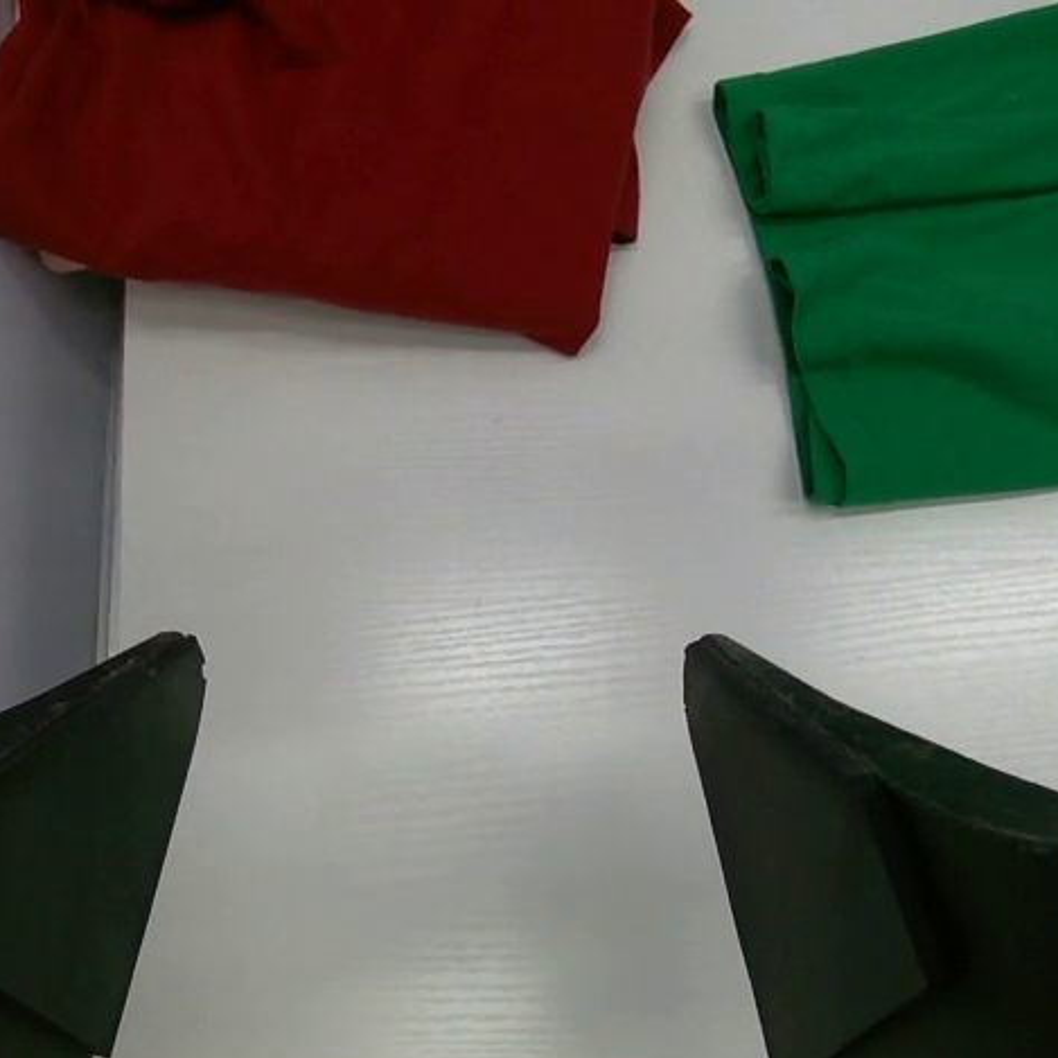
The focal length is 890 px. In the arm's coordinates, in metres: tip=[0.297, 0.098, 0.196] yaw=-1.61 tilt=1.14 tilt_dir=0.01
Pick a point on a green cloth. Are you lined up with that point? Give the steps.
Green cloth: at (966, 197)
Where the gripper would land, going straight down: (517, 720)
Gap right in the picture ≈ 0.180 m
Gap up in the picture ≈ 0.195 m
Picture right, in the arm's axes = (cos(yaw), sin(yaw)) = (cos(-1.61), sin(-1.61)) = (-0.039, -0.999)
Picture up, in the arm's axes = (-sin(yaw), cos(yaw)) = (0.999, -0.039)
Move = gap right * picture right + gap up * picture up = 0.180 * (-0.039, -0.999) + 0.195 * (0.999, -0.039) = (0.188, -0.187) m
Goal = tip + move = (0.297, 0.098) + (0.188, -0.187) = (0.485, -0.089) m
Distance to move = sqrt(0.188^2 + (-0.187)^2) = 0.265 m
Lined up (within 0.02 m)? 0.265 >= 0.02, so no
